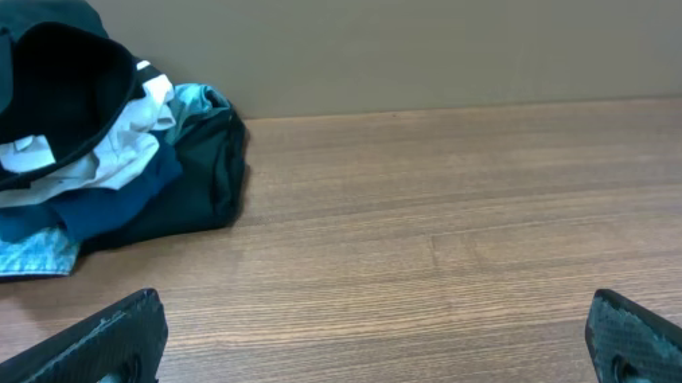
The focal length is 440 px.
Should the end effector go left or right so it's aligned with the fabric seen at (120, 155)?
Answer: The answer is left.
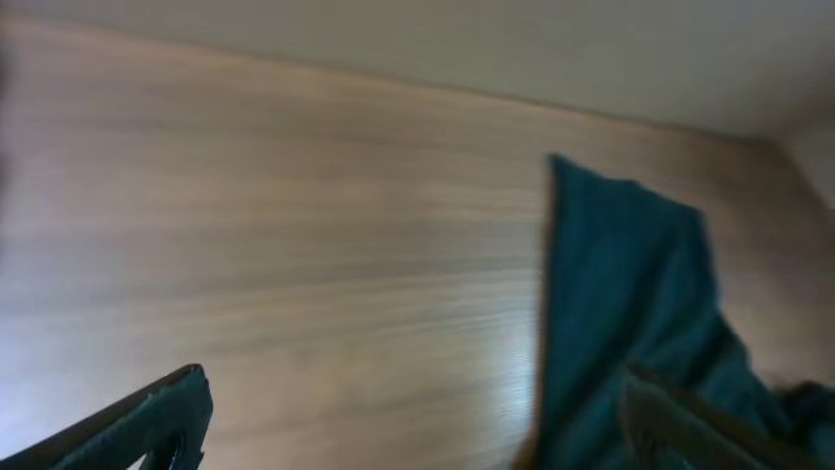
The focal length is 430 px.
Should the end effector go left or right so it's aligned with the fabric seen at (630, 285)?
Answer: The answer is right.
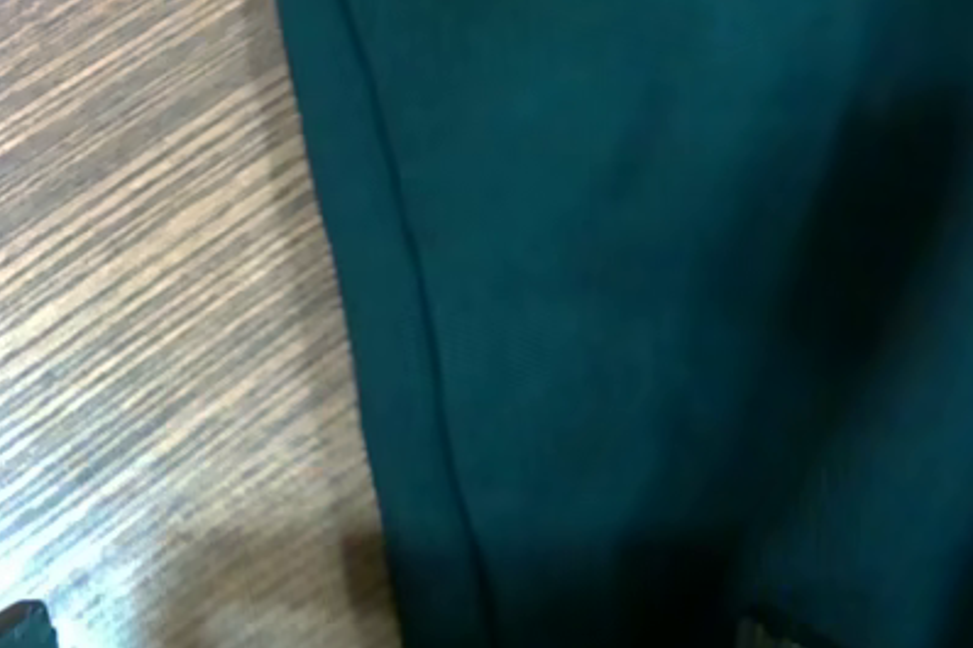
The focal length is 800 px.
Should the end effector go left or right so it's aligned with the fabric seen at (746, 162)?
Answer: The answer is right.
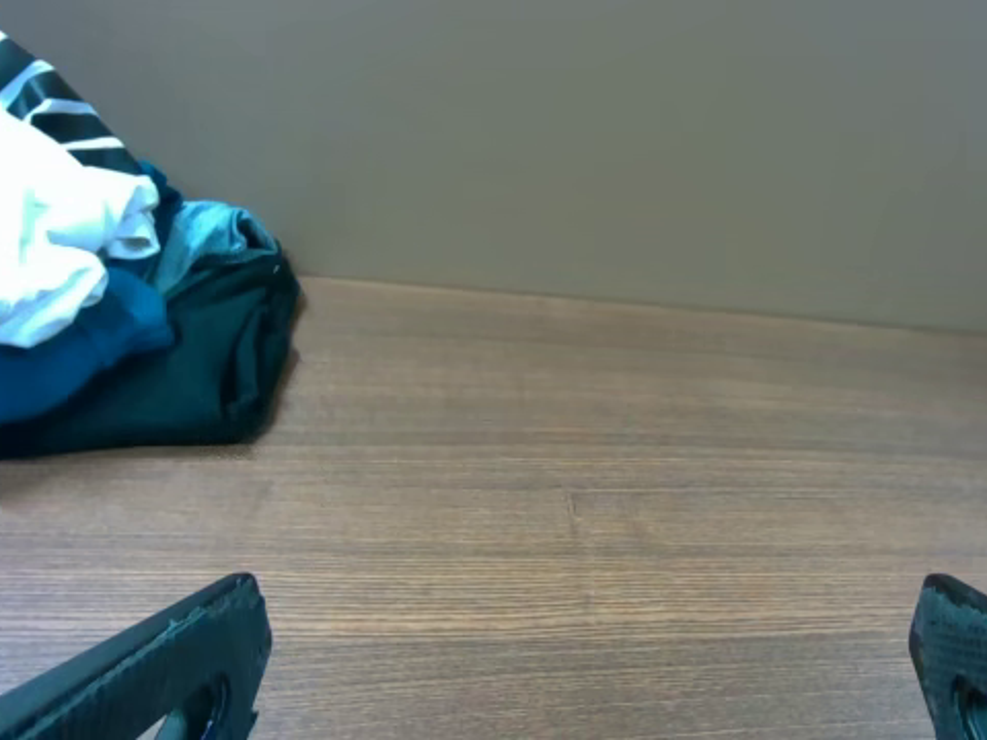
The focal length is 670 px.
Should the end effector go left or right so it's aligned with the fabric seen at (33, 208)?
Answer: The answer is left.
